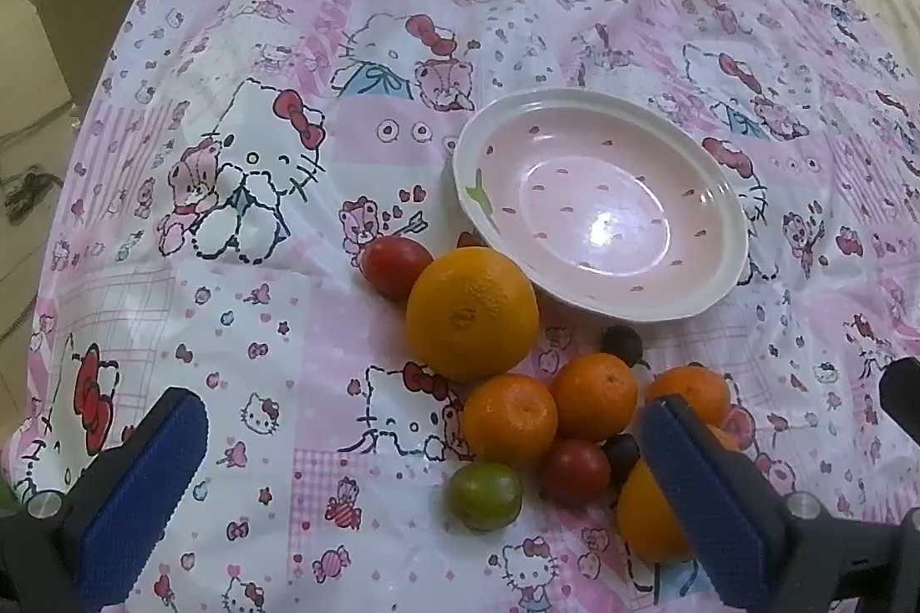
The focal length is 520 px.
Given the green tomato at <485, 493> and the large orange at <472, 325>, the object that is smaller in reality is the green tomato.
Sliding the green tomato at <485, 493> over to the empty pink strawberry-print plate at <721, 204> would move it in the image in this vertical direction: up.
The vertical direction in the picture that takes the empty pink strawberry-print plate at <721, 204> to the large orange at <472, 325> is down.
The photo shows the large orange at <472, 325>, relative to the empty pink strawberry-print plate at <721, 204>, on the left.
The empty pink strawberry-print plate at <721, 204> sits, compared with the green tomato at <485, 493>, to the right in the photo.
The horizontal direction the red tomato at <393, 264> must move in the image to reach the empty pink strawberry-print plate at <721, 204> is right.
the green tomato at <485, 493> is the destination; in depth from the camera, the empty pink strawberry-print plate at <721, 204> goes closer
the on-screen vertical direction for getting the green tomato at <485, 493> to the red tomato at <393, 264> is up
